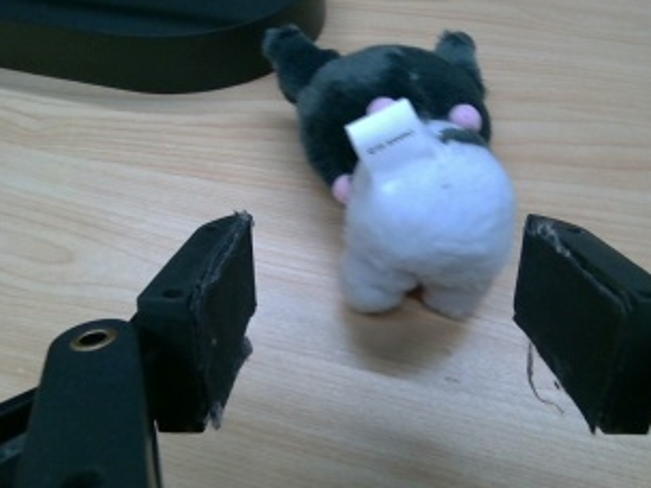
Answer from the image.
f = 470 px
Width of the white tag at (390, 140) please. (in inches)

0.7 inches

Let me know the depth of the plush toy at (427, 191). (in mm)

119 millimetres

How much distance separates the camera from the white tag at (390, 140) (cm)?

12.0 centimetres

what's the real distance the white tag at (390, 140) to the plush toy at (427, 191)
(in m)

0.016 metres

